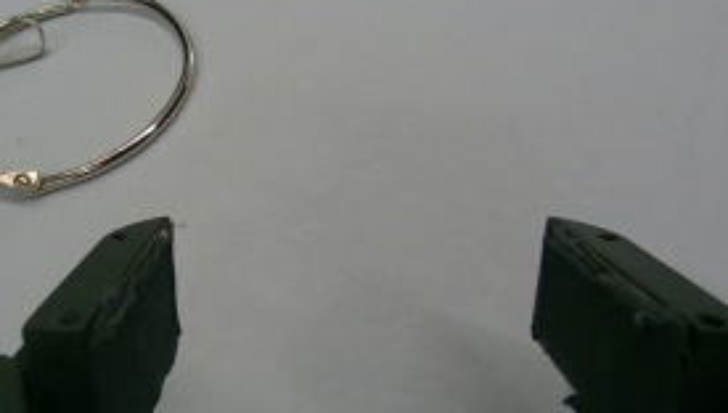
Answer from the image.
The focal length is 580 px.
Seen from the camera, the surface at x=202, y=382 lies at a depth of 0.124 m.
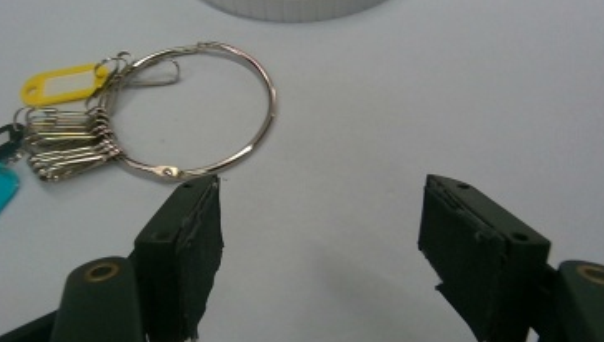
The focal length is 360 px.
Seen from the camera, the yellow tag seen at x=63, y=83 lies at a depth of 0.191 m.
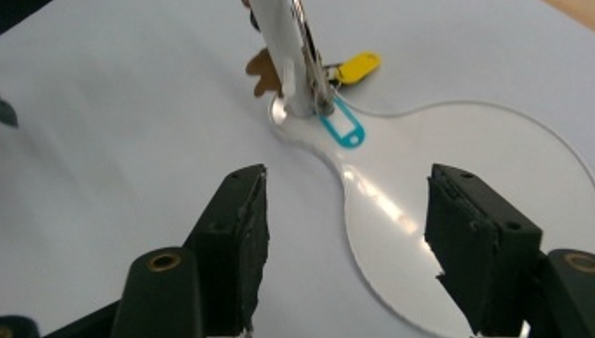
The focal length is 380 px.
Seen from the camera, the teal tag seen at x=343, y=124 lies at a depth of 0.295 m.
